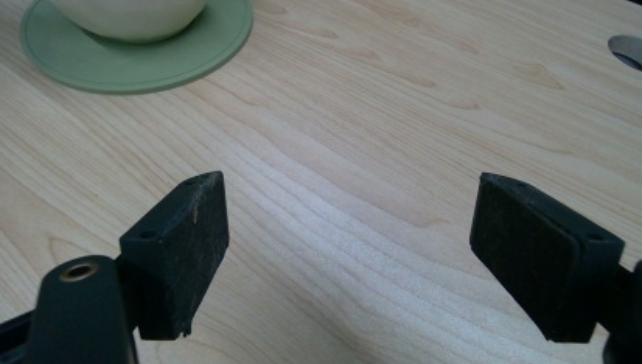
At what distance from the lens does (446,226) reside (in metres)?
0.183

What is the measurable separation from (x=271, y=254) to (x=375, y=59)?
16.3 cm

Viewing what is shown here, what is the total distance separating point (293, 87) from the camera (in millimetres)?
227

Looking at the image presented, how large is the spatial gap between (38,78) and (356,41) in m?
0.217

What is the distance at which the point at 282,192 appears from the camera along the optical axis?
18.6 centimetres

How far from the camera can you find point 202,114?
20.9cm

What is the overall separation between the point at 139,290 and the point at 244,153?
0.136 metres

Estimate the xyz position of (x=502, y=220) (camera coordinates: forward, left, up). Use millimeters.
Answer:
(86, -47, -10)

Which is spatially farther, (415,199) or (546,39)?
(546,39)

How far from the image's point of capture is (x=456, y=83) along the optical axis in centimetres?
24.3

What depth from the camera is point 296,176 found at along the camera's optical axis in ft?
0.629

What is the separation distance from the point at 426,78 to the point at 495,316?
0.162 meters

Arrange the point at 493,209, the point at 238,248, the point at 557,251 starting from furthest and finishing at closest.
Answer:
1. the point at 238,248
2. the point at 493,209
3. the point at 557,251

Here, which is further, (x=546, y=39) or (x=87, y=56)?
(x=546, y=39)

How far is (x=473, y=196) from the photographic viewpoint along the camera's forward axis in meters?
0.194

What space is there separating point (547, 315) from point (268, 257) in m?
0.120

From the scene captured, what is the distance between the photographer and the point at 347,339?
0.150 m

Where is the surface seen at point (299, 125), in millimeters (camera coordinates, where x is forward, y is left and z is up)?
(211, 14, 35)

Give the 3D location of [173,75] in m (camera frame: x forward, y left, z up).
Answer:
(0.219, 0.096, 0.069)

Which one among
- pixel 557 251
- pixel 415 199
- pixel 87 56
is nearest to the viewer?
pixel 557 251

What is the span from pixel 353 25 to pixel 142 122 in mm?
173

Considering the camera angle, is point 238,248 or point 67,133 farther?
point 67,133

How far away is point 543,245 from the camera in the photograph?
73mm
